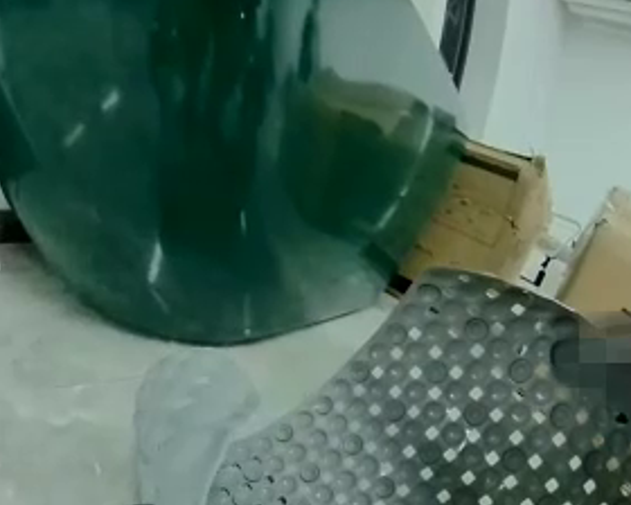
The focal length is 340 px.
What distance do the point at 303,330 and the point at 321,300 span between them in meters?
0.074

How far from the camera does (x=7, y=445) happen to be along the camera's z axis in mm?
206

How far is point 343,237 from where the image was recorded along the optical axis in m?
0.664

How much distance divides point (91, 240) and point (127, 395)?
0.221 meters

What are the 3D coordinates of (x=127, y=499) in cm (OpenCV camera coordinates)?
(-15.5, 22.5, 22.3)

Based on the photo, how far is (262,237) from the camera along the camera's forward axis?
1.590 feet

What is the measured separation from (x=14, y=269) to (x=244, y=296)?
0.520m

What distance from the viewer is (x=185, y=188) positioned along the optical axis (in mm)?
388

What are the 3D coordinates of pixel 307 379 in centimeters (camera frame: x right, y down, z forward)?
(-0.4, 20.6, 55.5)

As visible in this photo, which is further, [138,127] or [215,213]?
[215,213]

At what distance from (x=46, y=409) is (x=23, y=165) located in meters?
0.318

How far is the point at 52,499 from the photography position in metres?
0.184

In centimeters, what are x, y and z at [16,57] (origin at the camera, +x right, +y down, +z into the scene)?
(-28.2, -23.8, 26.4)

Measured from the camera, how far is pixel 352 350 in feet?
2.376

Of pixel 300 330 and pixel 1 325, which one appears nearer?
pixel 1 325

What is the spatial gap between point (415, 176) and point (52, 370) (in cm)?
80.1

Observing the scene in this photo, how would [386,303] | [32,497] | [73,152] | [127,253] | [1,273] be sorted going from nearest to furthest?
[32,497] < [73,152] < [127,253] < [1,273] < [386,303]

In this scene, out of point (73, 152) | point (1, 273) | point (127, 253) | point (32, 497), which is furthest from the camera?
point (1, 273)

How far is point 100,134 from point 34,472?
0.373 m

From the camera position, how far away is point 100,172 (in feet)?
1.148

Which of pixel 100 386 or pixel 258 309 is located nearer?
pixel 100 386

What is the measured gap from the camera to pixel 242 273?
49.2 centimetres

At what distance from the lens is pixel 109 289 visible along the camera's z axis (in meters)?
0.441
